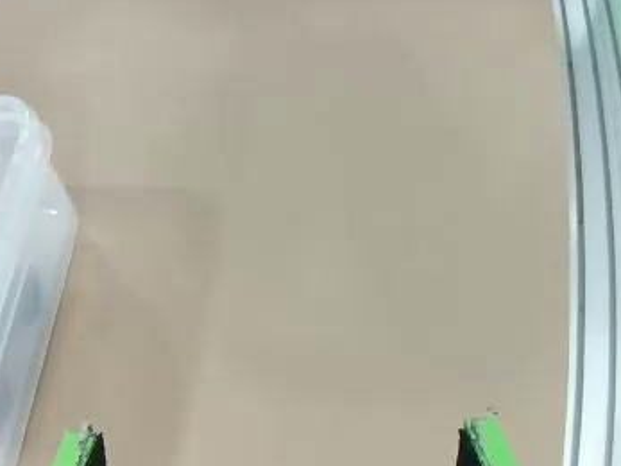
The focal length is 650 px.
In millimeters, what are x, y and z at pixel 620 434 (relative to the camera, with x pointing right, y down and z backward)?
(262, 164, -484)

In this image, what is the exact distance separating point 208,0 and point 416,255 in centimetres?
32.7

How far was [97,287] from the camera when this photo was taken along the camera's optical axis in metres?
0.445

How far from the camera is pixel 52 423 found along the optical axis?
1.302 feet

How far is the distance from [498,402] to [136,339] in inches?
9.38

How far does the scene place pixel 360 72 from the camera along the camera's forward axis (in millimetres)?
513

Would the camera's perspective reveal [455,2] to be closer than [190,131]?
No

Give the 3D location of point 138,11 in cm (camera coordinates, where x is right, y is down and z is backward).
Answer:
(-16.4, -21.6, -59.0)

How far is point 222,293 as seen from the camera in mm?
431

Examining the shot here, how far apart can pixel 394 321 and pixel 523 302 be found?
0.085 metres

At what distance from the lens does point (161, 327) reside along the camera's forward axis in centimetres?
42.3

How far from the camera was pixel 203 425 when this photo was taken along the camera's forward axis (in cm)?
38.7

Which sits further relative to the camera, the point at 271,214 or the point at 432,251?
the point at 271,214

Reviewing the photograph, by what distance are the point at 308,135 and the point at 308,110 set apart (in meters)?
0.024

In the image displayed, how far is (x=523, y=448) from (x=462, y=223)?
0.157 metres

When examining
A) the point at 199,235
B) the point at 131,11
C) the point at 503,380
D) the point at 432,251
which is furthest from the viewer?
the point at 131,11

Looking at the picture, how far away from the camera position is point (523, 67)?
496 millimetres

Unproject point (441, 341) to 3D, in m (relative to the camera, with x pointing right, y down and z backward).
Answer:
(0.082, 0.067, -0.395)

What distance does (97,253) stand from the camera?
0.459m

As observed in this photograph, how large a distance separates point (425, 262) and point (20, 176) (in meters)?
0.262

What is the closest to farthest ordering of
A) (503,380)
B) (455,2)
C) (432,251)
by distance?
(503,380) → (432,251) → (455,2)

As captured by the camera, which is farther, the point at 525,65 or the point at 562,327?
the point at 525,65

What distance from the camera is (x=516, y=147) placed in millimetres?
459
